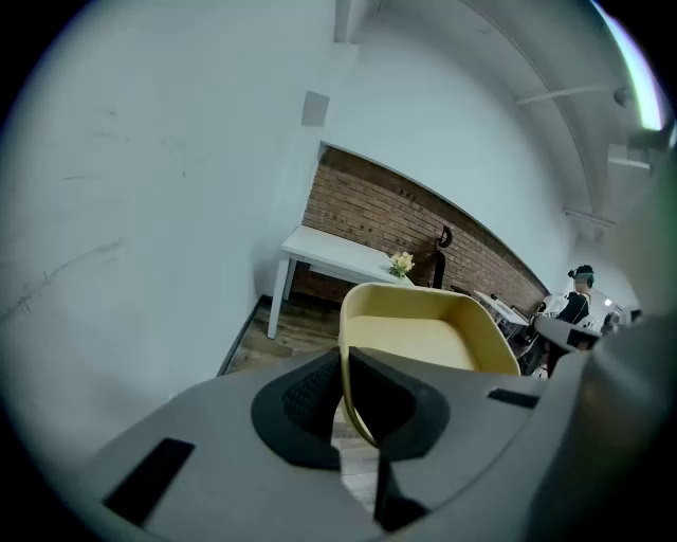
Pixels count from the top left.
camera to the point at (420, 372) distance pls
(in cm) The z-distance from the camera to the point at (420, 372) is 6.6cm.
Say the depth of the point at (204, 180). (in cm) Relative to the camera, the point at (204, 180) sits at a depth of 31.8cm.
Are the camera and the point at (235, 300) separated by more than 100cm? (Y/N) N
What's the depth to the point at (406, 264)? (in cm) The image puts the point at (406, 264) at a depth of 92.1cm.
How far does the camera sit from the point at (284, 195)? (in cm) The point at (284, 195) is at a depth of 102.0cm.
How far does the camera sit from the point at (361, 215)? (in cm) Along the camera's viewing axis, the point at (361, 215) is 131.5cm out.
